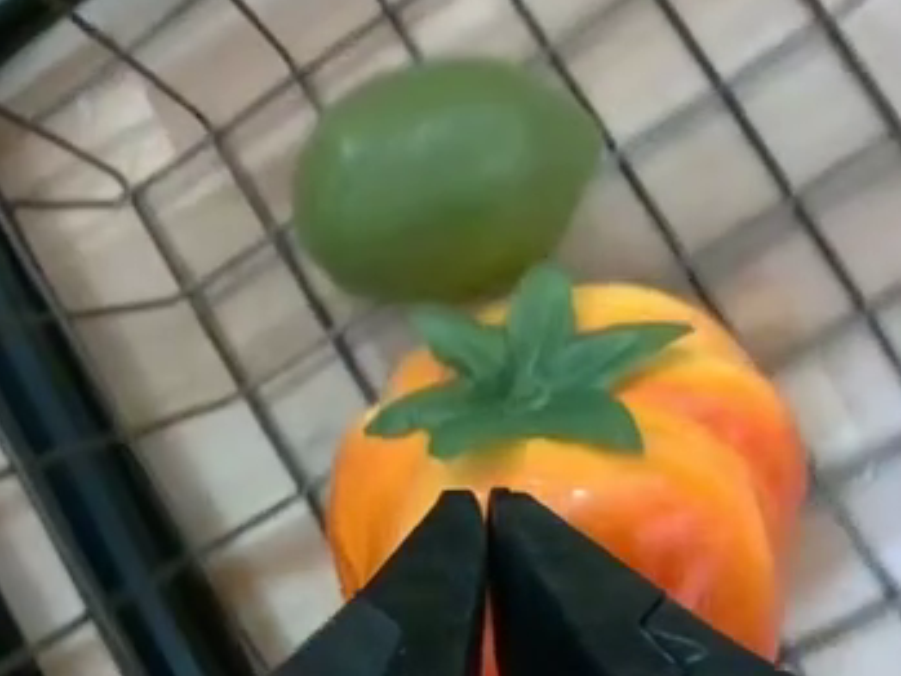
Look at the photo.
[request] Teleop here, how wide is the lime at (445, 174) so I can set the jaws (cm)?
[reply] 5cm.
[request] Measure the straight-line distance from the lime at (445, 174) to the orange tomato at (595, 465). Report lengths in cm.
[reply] 6cm.
